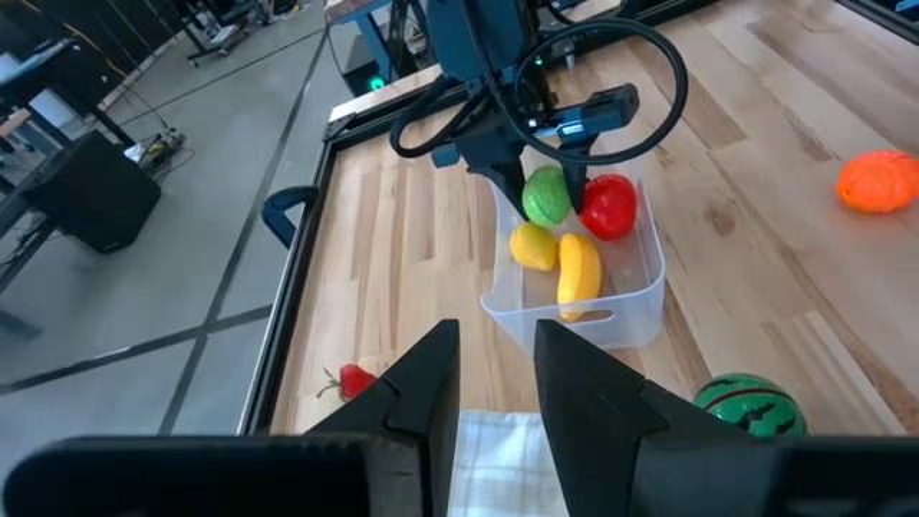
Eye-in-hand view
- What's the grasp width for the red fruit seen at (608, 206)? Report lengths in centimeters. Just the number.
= 5.0
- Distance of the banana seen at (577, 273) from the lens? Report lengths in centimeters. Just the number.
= 41.8
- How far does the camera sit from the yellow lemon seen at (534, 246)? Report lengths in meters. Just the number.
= 0.449
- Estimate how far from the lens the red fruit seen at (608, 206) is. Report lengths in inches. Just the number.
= 16.8
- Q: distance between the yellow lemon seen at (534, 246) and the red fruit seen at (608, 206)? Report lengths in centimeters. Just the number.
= 7.7
